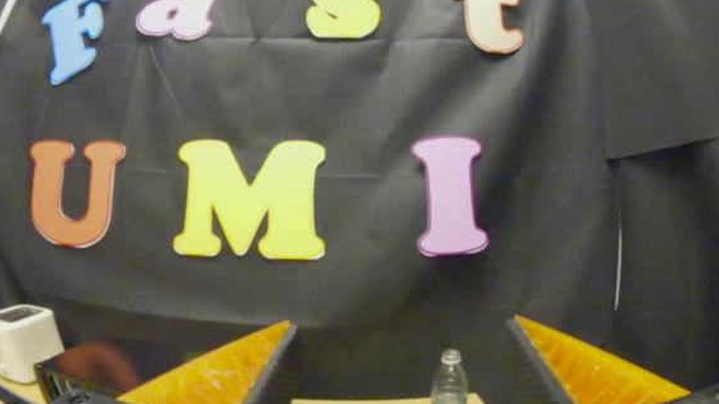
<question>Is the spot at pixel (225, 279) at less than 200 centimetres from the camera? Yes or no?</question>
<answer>yes</answer>
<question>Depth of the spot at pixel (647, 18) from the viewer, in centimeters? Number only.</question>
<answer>72.7</answer>
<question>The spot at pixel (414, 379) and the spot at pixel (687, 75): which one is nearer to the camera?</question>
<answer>spot at pixel (687, 75)</answer>
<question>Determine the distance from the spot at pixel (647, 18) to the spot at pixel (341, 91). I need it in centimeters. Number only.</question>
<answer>82.4</answer>
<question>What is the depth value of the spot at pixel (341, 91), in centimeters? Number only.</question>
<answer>97.9</answer>
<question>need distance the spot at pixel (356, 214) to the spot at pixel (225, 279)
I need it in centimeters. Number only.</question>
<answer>35.2</answer>
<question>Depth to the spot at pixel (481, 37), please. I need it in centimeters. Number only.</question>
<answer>99.8</answer>
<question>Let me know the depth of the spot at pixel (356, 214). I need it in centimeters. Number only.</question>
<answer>93.6</answer>
